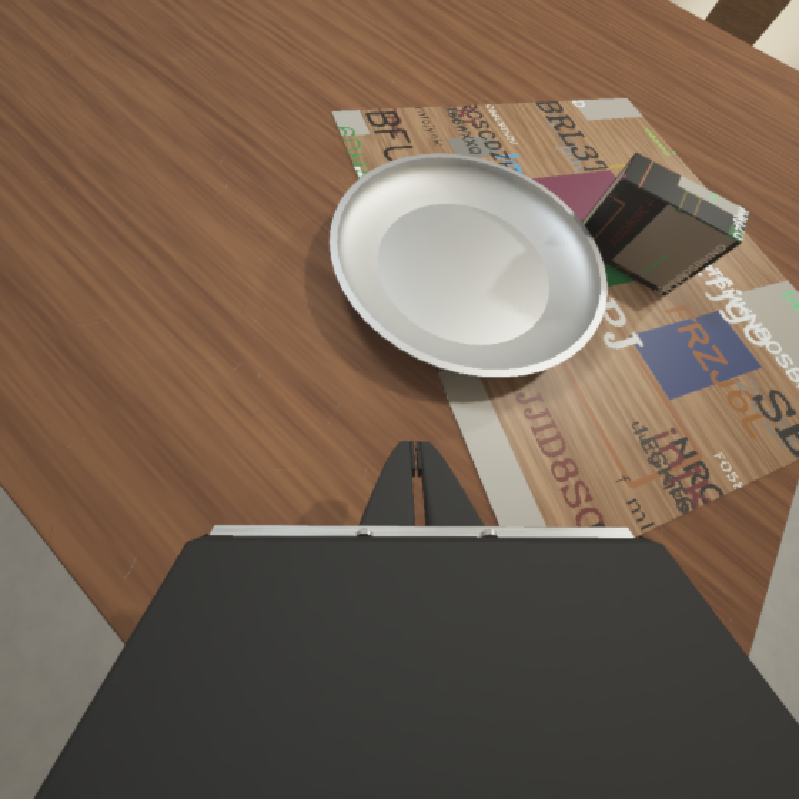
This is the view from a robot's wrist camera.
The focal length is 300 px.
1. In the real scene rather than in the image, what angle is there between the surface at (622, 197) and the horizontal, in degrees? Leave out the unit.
90
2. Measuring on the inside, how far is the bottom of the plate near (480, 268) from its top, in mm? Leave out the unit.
18
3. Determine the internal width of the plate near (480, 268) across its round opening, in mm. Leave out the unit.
188
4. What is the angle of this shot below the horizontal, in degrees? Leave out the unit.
69
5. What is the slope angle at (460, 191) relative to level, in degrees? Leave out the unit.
22
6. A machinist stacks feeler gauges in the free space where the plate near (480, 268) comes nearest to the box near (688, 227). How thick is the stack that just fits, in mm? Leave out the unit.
7
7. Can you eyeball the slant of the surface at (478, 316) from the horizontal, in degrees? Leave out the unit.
0
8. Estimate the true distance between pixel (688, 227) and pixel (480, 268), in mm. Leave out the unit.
141
